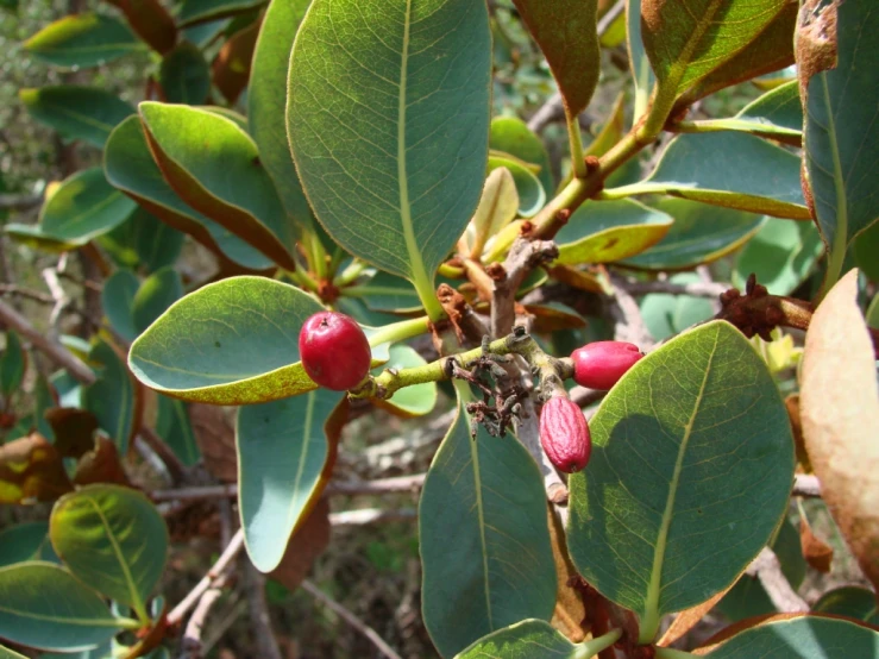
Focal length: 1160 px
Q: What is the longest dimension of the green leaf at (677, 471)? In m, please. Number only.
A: 0.063
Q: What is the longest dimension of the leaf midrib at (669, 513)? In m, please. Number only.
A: 0.066
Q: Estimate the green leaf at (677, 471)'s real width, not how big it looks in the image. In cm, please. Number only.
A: 3.9
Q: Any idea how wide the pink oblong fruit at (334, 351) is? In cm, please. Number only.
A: 1.3
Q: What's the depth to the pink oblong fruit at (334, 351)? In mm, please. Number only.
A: 210
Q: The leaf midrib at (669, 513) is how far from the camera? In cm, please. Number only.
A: 23.1
